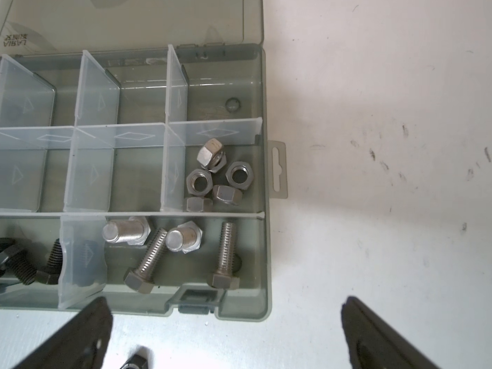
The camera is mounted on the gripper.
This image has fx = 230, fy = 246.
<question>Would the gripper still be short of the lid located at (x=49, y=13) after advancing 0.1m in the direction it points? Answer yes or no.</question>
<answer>yes</answer>
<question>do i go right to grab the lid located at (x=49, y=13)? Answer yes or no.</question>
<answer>no</answer>
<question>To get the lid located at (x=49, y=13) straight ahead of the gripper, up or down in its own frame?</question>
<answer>up</answer>
